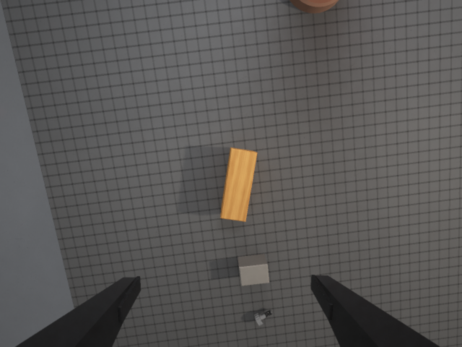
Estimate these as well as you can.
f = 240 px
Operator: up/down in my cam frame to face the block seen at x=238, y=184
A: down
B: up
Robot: B
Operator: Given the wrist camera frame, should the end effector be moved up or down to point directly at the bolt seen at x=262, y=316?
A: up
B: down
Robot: B
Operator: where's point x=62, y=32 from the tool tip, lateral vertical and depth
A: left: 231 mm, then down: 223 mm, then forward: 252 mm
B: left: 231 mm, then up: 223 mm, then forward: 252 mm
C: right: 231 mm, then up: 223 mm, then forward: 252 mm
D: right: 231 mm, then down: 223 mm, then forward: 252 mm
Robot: B
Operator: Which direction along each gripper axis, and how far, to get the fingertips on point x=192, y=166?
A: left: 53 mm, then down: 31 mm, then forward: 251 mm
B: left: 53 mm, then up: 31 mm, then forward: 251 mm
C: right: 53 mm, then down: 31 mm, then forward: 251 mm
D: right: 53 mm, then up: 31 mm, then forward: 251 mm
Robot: B
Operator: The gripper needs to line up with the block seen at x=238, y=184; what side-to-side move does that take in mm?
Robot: Right: 17 mm.
